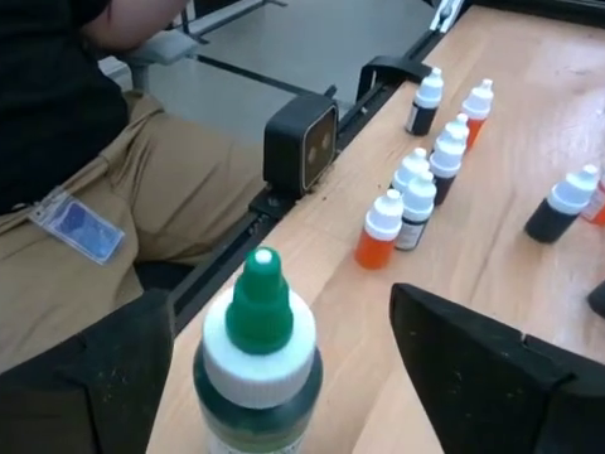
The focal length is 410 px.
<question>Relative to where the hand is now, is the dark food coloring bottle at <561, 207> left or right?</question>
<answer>right</answer>
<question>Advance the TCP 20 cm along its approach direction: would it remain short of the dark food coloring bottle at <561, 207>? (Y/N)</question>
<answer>N</answer>
